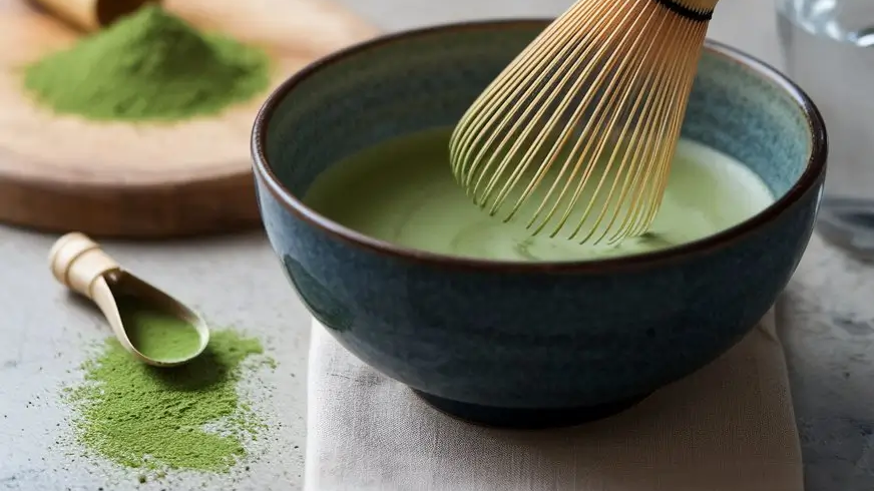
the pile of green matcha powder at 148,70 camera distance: 76 centimeters
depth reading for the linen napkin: 59 centimeters
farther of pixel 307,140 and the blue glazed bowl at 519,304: Pixel 307,140
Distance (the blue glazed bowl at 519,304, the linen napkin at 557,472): 6 centimeters
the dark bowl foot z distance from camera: 60 centimeters
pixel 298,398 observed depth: 63 centimeters
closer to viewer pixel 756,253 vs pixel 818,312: Pixel 756,253
